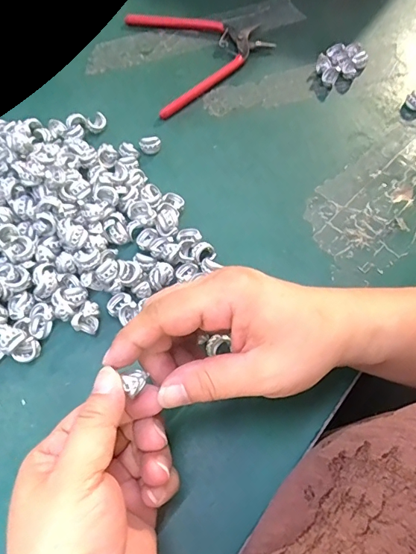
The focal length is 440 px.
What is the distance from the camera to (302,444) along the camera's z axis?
0.877 feet

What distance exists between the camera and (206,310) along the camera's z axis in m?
0.21

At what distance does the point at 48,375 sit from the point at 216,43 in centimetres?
34.6

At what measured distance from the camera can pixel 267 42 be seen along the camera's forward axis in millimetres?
420

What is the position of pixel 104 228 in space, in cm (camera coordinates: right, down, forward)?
(-7.6, -3.5, 32.2)

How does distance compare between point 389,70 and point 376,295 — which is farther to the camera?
point 389,70

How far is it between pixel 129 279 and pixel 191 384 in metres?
0.12

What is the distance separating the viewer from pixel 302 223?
1.114 ft

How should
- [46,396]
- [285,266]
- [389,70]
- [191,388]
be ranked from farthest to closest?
1. [389,70]
2. [285,266]
3. [46,396]
4. [191,388]

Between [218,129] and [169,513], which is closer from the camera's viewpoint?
[169,513]

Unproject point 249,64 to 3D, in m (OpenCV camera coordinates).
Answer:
(0.040, -0.204, 0.418)

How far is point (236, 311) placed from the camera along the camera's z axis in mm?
207

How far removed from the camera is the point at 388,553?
151 millimetres

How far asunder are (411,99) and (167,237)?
25.8 cm

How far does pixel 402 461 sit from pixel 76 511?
0.434 ft

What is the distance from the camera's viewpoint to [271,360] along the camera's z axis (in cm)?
20.6

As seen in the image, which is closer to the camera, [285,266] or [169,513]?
[169,513]

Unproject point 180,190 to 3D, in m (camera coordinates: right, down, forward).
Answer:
(-0.023, -0.070, 0.356)

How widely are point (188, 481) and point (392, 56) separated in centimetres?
42.1

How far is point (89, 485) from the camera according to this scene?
0.18 m

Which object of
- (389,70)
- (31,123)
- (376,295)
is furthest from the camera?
(389,70)

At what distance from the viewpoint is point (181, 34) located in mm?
437

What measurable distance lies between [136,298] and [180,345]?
6.5 cm
